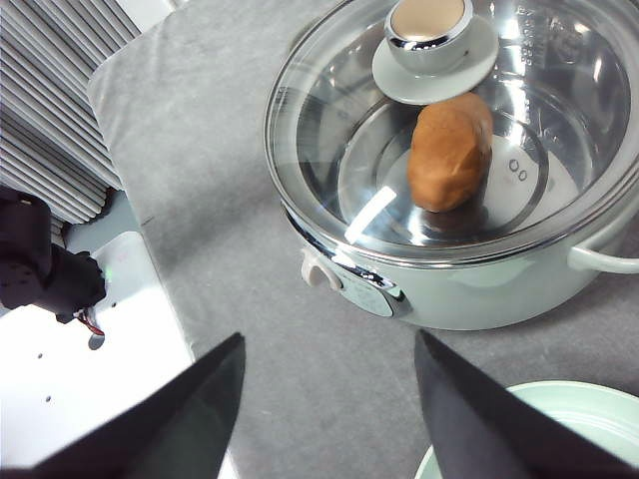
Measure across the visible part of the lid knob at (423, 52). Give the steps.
Real span ≈ 6.9 cm
Opposite edges: (374, 52), (497, 52)
Span in pixels = 497 - 374 = 123 px
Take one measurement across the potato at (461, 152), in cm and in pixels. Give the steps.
Real span ≈ 5.9 cm
Opposite edges: (410, 150), (492, 154)
Span in pixels = √((492 - 410)² + (154 - 150)²) = 82 px
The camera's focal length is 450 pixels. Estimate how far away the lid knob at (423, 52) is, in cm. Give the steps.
Depth = focal length · real span / span in pixels = 450 · 6.9 / 123 = 25.2 cm
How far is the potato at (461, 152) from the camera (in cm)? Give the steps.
Depth = focal length · real span / span in pixels = 450 · 5.9 / 82 = 32.4 cm
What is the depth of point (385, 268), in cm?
25.3
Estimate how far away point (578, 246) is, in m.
0.23
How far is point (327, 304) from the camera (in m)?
0.39
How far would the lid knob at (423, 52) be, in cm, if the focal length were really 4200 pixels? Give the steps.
Depth = focal length · real span / span in pixels = 4200 · 6.9 / 123 = 235.6 cm
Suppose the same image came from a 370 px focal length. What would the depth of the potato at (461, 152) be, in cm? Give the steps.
Depth = focal length · real span / span in pixels = 370 · 5.9 / 82 = 26.6 cm
